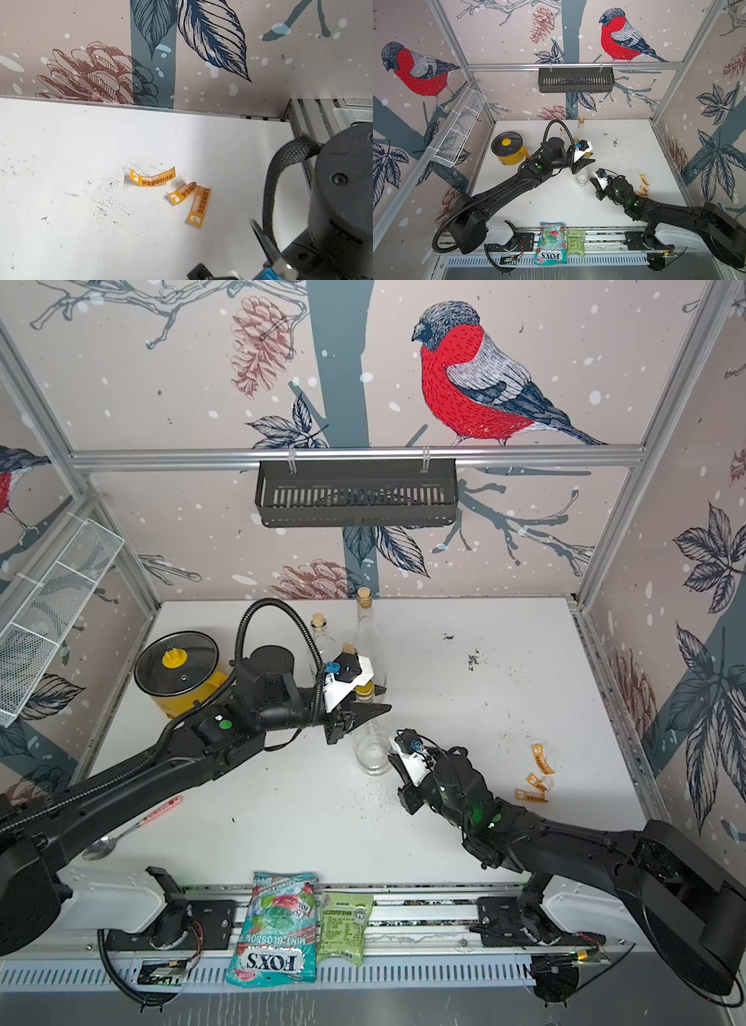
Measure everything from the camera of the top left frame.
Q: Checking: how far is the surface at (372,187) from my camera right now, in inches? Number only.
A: 6.9
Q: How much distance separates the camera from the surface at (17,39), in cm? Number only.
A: 62.3
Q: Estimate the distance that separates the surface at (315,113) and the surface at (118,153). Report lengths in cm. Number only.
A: 36.6
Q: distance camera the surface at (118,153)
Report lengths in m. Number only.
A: 0.550
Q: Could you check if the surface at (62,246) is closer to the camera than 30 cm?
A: No
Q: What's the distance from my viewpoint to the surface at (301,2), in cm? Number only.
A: 58.1
